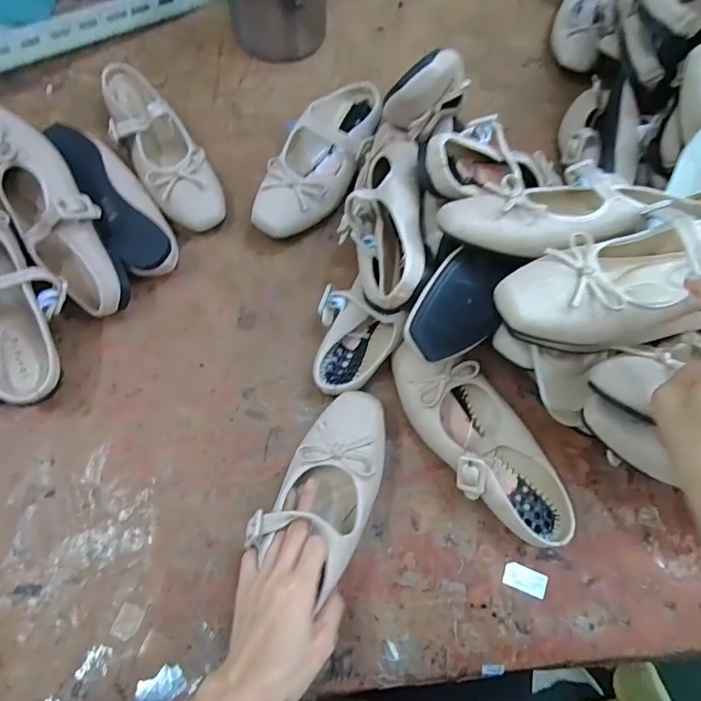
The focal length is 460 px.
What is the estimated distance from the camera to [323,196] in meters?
0.535

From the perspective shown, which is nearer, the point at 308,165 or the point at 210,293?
the point at 210,293

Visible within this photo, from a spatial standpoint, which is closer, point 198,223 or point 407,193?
point 407,193

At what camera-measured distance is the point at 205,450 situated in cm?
46.7

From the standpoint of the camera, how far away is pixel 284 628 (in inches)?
13.09

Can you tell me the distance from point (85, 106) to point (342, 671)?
72.6cm

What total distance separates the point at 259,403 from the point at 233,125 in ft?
1.199

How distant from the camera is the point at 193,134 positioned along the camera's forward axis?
583 mm

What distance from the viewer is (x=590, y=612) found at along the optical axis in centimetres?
42.5

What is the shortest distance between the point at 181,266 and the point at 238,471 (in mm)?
244

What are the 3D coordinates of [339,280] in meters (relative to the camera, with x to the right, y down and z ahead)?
(-0.013, -0.079, 0.526)

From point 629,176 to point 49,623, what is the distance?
0.738 meters

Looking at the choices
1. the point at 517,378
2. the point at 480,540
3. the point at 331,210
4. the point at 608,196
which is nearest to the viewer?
the point at 608,196

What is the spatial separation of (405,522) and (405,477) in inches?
1.67

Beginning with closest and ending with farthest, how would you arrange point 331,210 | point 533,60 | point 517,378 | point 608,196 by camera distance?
point 608,196 < point 517,378 < point 331,210 < point 533,60

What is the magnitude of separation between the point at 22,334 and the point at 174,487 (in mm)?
215

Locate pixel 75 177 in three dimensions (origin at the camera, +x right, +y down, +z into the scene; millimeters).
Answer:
(-286, -179, 480)

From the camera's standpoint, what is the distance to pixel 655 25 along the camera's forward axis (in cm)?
50.5

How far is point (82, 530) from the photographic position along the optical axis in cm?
43.2

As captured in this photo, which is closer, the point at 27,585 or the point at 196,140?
the point at 27,585

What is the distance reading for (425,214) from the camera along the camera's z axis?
0.476m

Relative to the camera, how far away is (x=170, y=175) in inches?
20.63

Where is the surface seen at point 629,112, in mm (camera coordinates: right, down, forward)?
(322, -275, 540)
